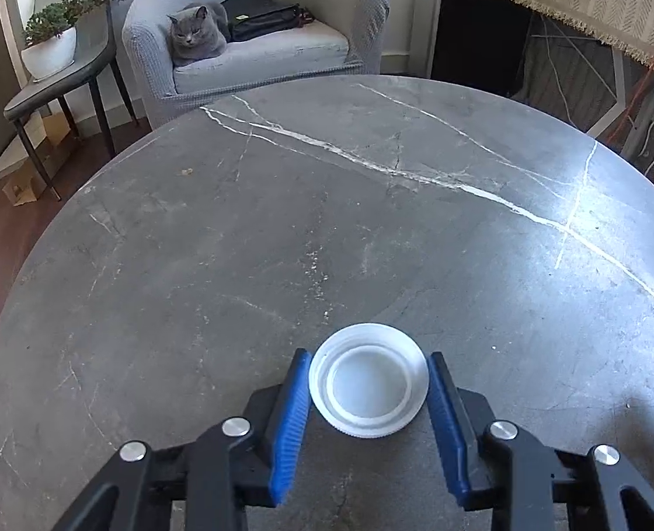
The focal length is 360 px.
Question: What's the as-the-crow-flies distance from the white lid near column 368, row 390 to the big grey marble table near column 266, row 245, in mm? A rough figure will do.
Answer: 85 mm

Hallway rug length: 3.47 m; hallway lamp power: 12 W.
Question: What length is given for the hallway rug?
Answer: 3.47 m

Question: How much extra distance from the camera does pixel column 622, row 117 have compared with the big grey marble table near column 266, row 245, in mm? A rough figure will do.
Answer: 567 mm

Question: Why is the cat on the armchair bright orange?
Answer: The cat on the armchair is grey, not orange.

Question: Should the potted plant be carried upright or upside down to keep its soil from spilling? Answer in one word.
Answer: Upright

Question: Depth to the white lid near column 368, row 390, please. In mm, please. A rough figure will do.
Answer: 119 mm

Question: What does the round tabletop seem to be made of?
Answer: Grey marble or similar stone

